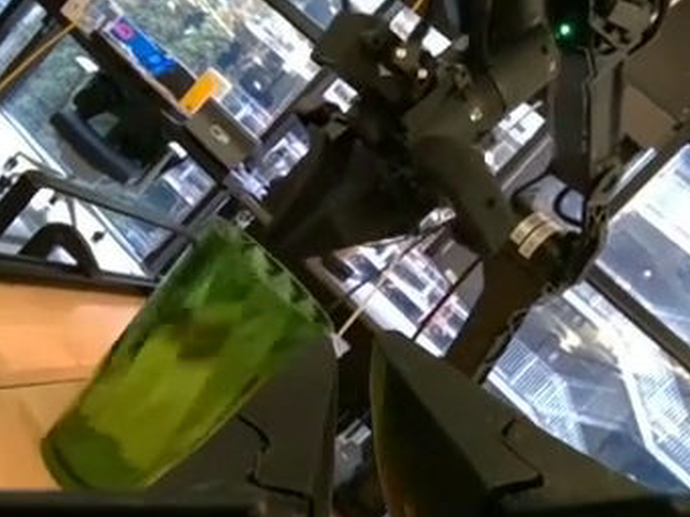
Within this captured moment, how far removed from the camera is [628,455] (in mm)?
3475

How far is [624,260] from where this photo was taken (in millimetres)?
3448

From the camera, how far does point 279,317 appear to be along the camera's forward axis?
339mm

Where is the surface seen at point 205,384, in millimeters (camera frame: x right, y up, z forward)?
(-74, -67, 343)

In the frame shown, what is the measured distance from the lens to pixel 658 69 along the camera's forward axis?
3349 mm

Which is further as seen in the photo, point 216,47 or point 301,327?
point 216,47

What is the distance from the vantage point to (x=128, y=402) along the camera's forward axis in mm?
341

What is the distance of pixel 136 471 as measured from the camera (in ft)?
1.142

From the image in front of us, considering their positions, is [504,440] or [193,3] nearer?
[504,440]

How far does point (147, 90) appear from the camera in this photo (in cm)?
222.2

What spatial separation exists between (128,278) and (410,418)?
2.297 ft

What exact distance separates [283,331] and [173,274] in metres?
0.068

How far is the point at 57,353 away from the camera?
511 mm

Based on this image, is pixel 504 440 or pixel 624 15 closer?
pixel 504 440

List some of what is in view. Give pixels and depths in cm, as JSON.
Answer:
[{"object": "olive cup", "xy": [183, 370], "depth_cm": 33.9}]

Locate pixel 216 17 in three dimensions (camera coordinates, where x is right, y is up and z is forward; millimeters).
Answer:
(-723, 1344, 3599)

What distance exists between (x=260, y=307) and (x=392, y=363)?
24.9 centimetres

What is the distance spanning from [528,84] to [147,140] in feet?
10.787
